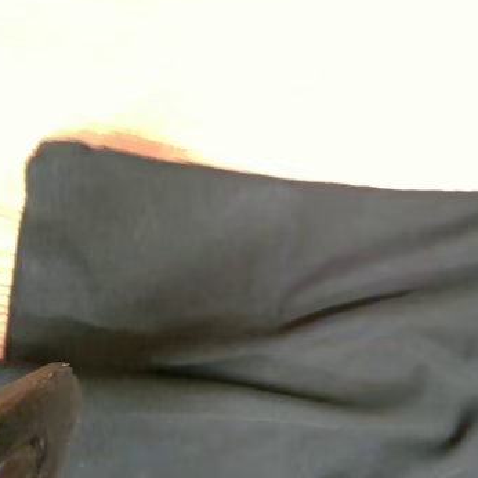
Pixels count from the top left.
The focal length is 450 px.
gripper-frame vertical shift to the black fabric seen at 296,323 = down: 10.5 cm
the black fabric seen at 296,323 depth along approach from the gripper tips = 15.7 cm
